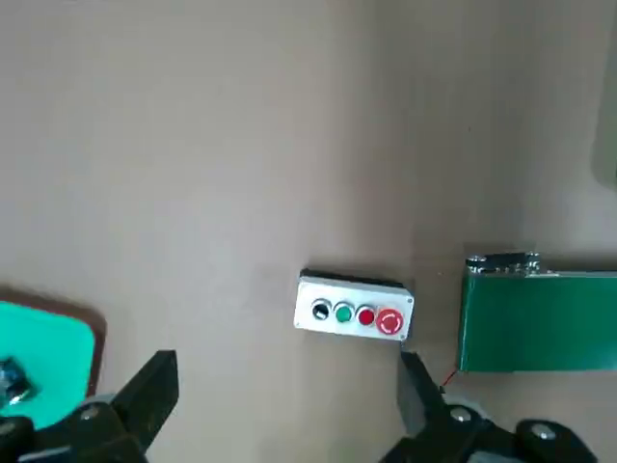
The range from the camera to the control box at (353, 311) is 0.539m.
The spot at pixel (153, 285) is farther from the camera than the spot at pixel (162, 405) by 0.474m.
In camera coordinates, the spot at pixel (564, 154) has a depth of 0.578m.
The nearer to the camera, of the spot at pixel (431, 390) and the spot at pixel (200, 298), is the spot at pixel (431, 390).
